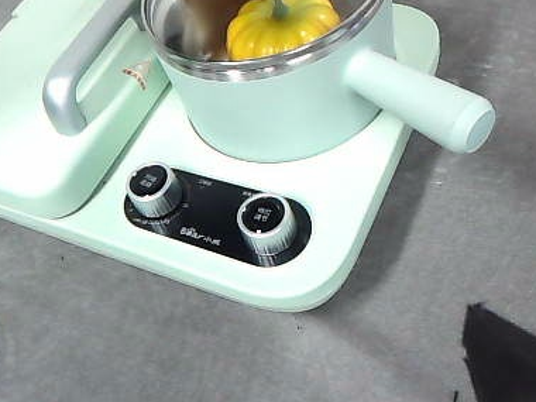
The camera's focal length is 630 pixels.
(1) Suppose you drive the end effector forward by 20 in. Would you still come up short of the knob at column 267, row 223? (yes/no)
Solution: No.
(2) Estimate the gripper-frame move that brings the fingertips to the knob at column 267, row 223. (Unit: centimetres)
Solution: Right by 2.3 cm, then down by 8.9 cm, then forward by 23.4 cm.
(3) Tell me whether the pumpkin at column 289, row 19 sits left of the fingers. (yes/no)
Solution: No.
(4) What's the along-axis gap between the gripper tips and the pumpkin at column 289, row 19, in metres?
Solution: 0.332 m.
